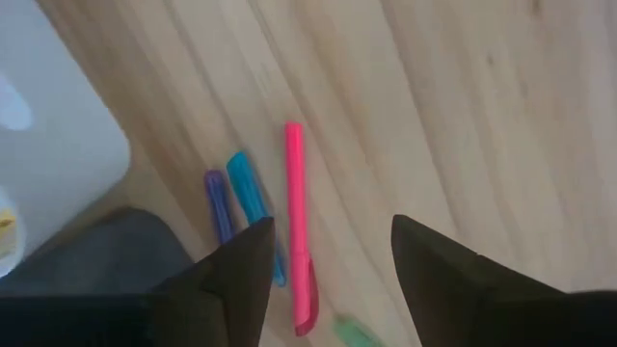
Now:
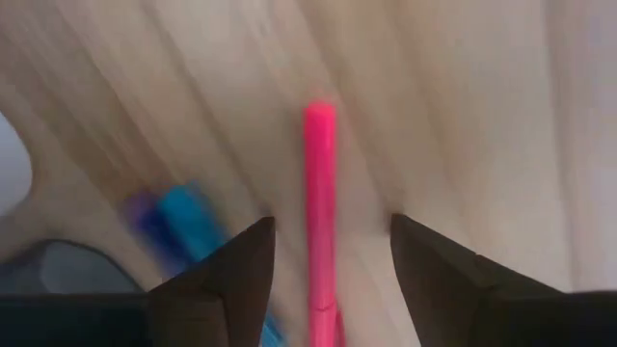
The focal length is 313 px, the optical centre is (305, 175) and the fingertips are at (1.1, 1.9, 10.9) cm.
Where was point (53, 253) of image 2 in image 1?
[131, 219]
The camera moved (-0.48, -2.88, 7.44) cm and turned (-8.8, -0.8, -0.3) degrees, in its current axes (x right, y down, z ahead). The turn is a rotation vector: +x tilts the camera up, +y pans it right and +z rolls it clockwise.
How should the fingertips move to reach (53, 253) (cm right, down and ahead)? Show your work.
Match in image 1: (131, 219)
Lens distortion: small
Without the rotation = (131, 219) rotated by (8.8, 0.8, 0.3) degrees = (138, 170)
Parallax in x = 138 − 53 = 85 px
Pixels from centre = 138 − 305 = -167 px
Depth = (focal length × move right − pixels from centre × move ahead) / parallax = (313 × (-0.48) − (-167) × 7.44) / 85 = (-150.24 − (-1242.48)) / 85 = 1092.24 / 85 = 12.8 cm
Right of the camera ≈ -10.5 cm
Down from the camera ≈ 3.2 cm
From the fingertips = (right, down, depth) − fingertips = (-10.5, 3.2, 12.8) − (1.1, 1.9, 10.9) = (-11.6, 1.3, 1.9) cm
Between the fingers? no
